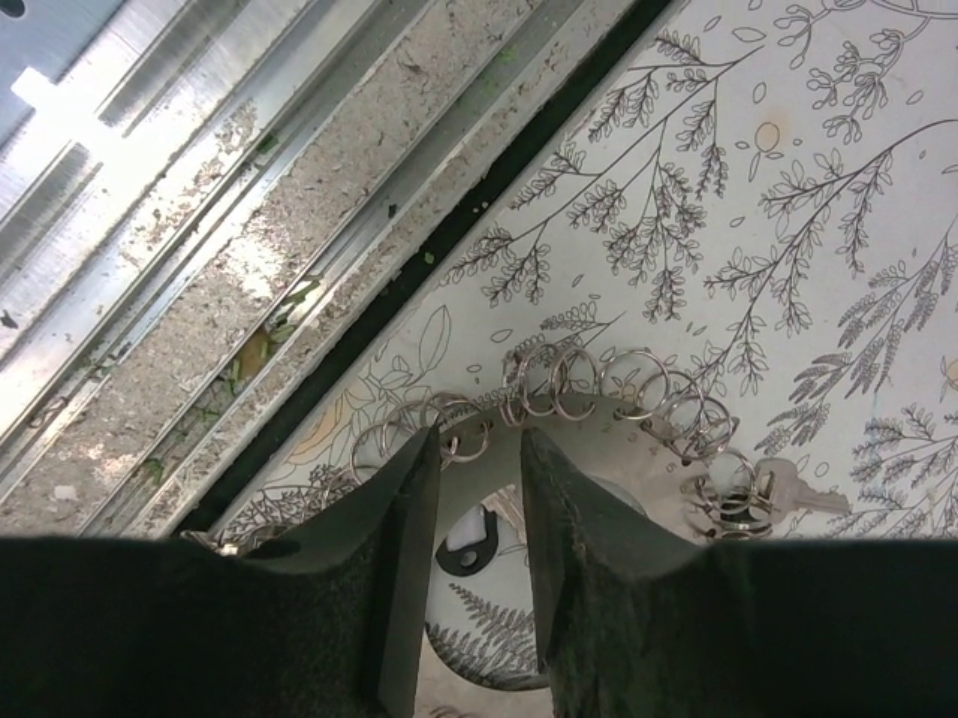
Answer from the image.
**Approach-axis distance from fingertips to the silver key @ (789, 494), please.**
25 mm

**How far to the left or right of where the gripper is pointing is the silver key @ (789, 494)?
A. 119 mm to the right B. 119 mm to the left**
A

